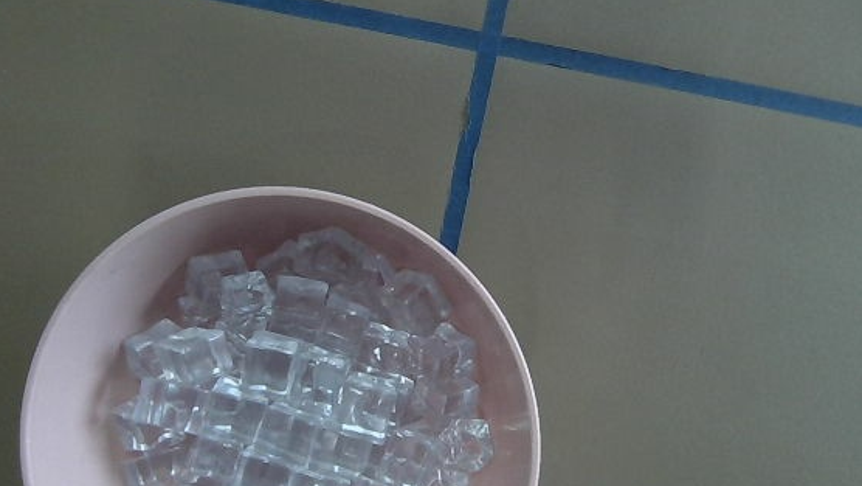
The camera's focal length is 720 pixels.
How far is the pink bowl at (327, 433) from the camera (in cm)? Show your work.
Physical size ≈ 20.2 cm
Opposite edges: (20, 433), (538, 433)
Size in pixels = 538 - 20 = 518 px
Depth = focal length × physical size / size in pixels = 720 × 20.2 / 518 = 28.1 cm
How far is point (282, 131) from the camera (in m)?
0.37
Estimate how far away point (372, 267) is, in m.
0.33
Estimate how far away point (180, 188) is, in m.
0.37
